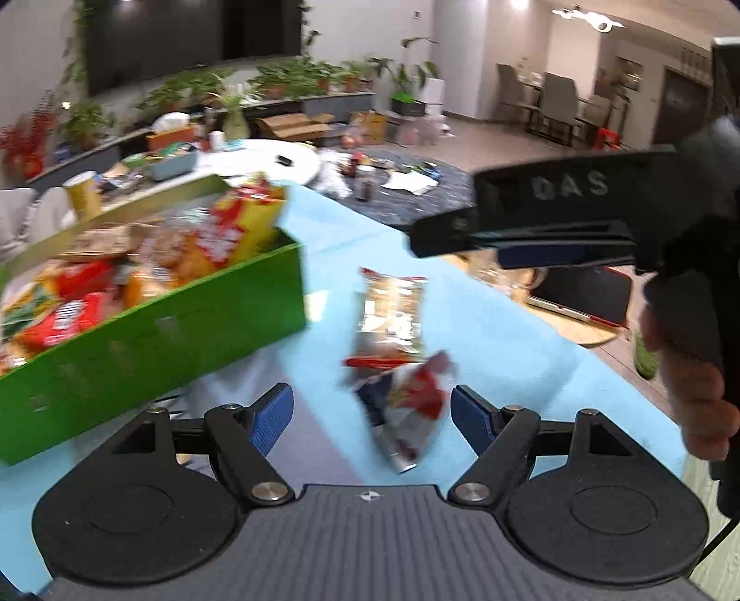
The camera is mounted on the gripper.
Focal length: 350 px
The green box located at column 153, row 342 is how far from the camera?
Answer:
Approx. 17.4 centimetres.
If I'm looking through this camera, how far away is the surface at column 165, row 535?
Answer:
Approx. 4.2 centimetres.
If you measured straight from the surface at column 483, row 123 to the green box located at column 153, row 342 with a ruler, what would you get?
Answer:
Approx. 460.4 centimetres.
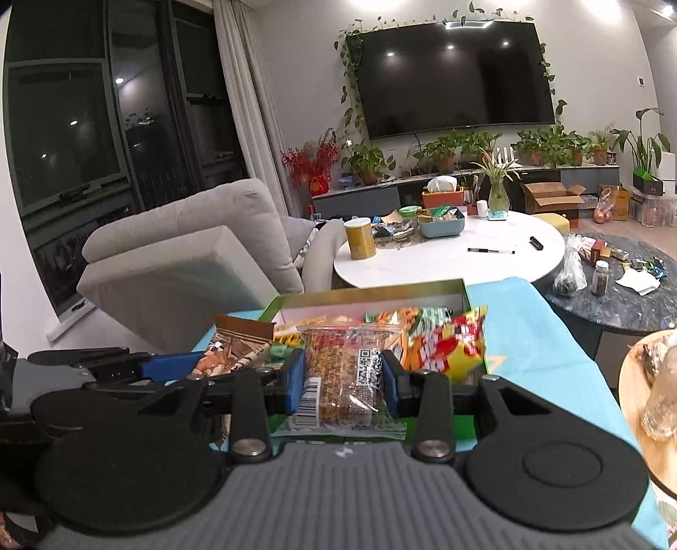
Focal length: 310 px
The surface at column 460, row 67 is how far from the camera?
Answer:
Approx. 188.4 centimetres.
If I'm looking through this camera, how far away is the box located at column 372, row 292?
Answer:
Approx. 43.1 centimetres.
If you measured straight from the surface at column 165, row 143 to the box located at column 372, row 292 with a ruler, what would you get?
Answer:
Approx. 176.7 centimetres.
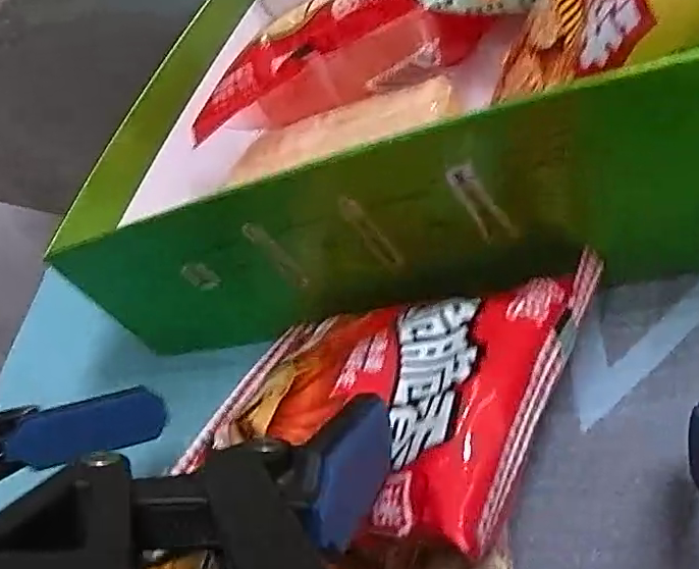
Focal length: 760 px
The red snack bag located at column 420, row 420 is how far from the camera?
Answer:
Approx. 15.5 centimetres.
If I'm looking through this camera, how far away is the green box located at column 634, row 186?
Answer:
Approx. 17.0 centimetres.
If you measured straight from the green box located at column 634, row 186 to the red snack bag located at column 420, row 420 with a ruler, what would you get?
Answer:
Approx. 7.6 centimetres.
